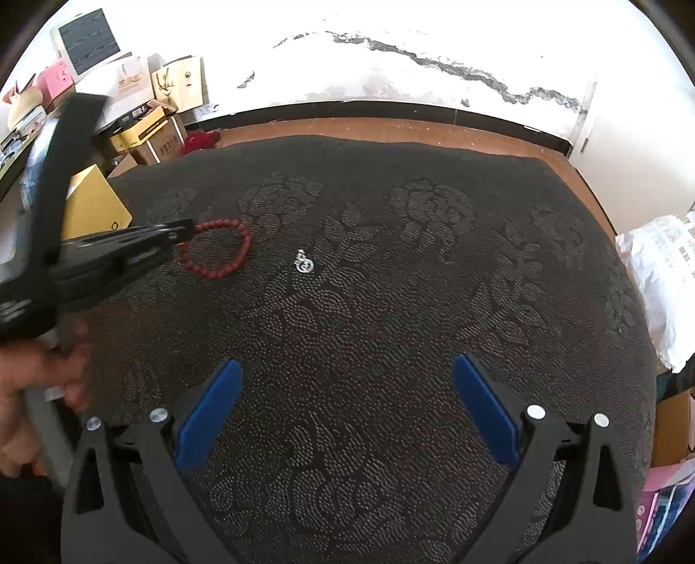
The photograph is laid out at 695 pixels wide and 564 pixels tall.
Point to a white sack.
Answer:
[660,278]

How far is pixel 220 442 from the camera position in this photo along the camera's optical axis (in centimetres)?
14.4

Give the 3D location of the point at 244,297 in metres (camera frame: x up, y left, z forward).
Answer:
(-0.010, 0.084, 0.203)

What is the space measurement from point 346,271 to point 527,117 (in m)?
1.620

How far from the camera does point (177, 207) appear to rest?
0.277m

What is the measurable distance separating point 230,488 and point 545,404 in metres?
0.231

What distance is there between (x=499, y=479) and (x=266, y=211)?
12.05 inches

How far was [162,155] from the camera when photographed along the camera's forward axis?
1.063m

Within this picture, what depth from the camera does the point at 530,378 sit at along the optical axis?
0.155m

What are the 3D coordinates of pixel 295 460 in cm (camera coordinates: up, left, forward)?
(-11.1, 3.4, 14.0)

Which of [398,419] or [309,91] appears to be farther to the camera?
[309,91]

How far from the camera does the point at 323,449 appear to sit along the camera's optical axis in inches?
5.65

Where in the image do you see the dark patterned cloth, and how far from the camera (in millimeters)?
(391,304), 194 millimeters

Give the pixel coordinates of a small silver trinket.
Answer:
[304,263]

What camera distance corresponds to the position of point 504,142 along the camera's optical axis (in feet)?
3.739

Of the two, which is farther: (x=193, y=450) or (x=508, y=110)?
(x=508, y=110)

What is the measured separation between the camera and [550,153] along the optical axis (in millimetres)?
1118

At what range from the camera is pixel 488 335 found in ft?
0.576

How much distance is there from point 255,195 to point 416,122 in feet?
4.365

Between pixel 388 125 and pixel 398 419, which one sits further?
pixel 388 125
